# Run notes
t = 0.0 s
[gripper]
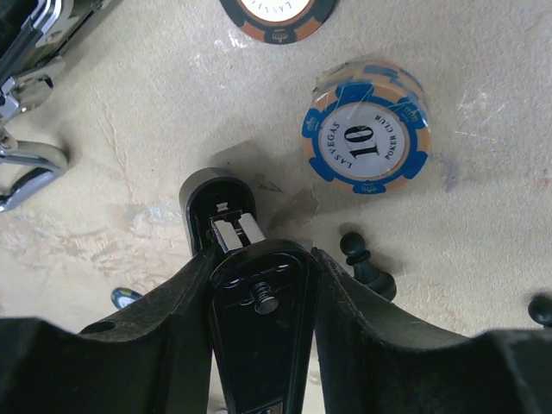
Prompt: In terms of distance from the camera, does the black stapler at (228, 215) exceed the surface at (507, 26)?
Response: Yep.

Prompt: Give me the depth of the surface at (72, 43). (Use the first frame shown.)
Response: Around 0.150 m.

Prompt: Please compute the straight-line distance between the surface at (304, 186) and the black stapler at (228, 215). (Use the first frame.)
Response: Around 0.034 m.

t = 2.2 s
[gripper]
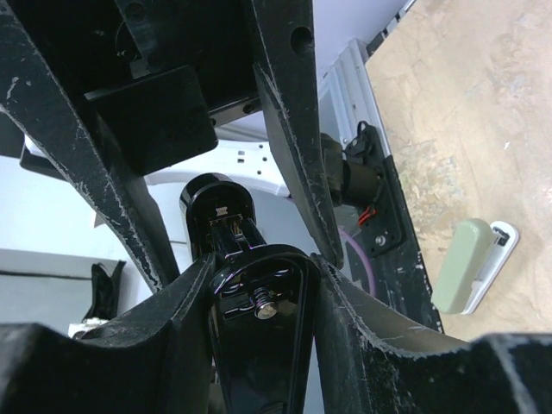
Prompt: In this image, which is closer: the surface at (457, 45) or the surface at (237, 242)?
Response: The surface at (237, 242).

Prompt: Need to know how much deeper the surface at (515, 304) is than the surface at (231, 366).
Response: Around 0.231 m.

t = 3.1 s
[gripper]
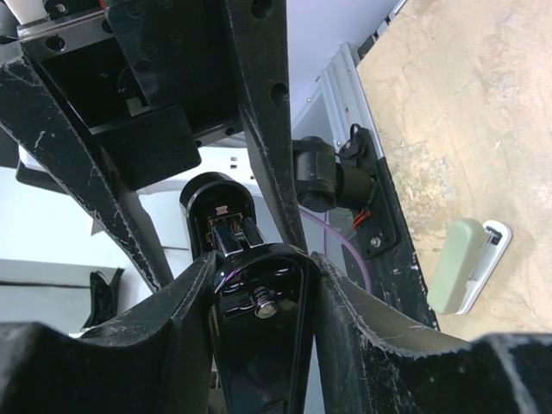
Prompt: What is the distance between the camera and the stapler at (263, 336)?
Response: Around 0.114 m.

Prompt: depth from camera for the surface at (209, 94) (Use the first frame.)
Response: Around 0.144 m.

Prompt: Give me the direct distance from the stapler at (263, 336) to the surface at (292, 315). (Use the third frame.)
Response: Around 0.011 m.

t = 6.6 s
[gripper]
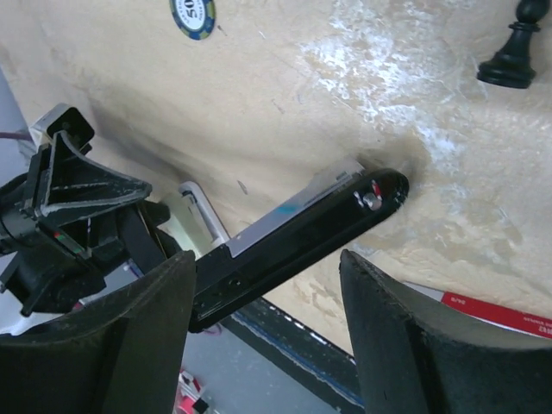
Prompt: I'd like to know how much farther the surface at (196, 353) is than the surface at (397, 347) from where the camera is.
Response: Around 0.560 m.

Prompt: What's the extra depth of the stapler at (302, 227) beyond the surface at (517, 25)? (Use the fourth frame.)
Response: Around 0.066 m.

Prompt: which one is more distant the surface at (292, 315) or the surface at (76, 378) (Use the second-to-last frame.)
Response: The surface at (292, 315).

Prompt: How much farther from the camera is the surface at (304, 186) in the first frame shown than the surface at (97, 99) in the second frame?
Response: 0.024 m.

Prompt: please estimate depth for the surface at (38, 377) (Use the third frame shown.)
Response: Around 0.032 m.

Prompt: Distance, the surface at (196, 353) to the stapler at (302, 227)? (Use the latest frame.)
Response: Around 0.523 m.

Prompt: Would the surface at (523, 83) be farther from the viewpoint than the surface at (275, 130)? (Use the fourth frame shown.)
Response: Nope.

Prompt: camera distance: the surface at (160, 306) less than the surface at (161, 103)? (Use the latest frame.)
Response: Yep.

